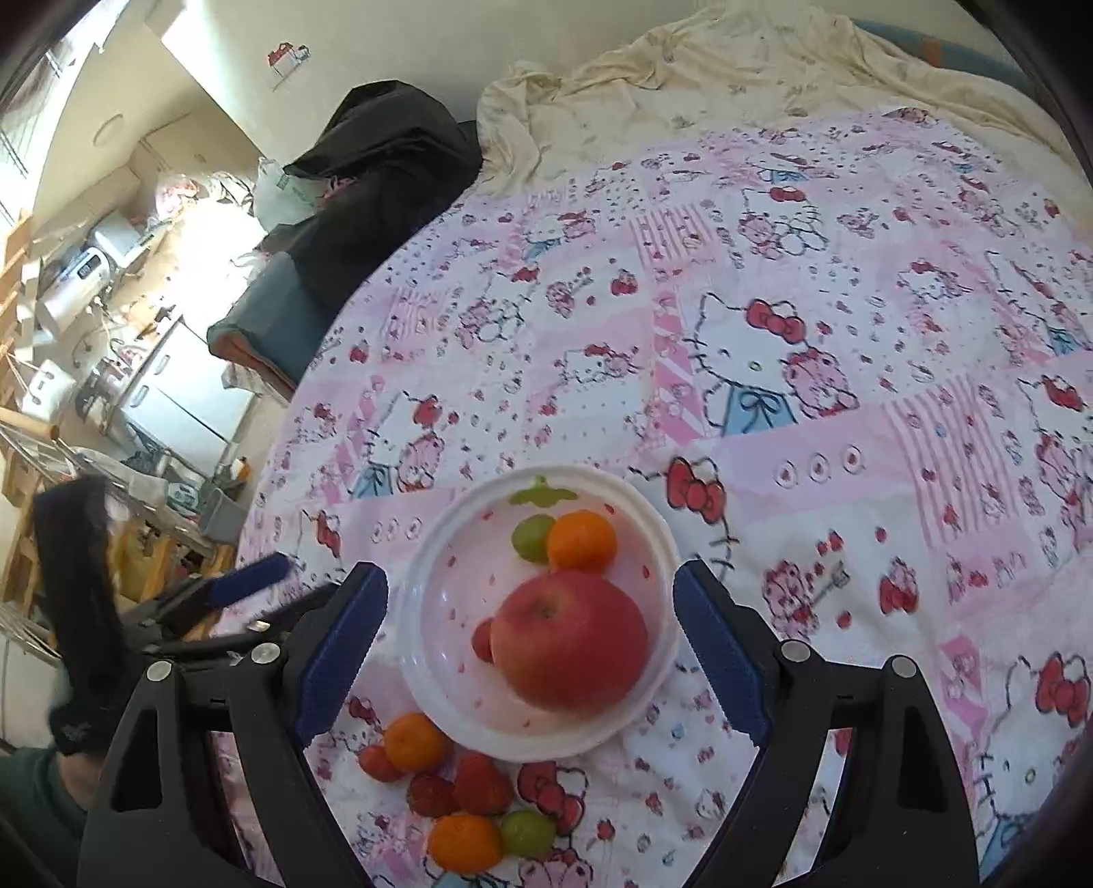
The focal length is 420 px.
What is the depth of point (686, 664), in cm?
19.9
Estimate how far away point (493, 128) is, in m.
0.928
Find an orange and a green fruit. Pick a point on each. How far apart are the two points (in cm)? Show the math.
Orange: pixel (582, 541), depth ≈ 23.8 cm
Green fruit: pixel (529, 537), depth ≈ 27.2 cm
Difference in the image plane ≈ 3.1 cm
Depth difference = 27.2 − 23.8 = 3.4 cm
Straight-line distance = √(difference in the image plane² + depth difference²) = √(3.1² + 3.4²) = 4.6 cm
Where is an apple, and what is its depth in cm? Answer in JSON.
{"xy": [567, 633], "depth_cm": 18.2}
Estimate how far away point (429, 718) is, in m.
0.231
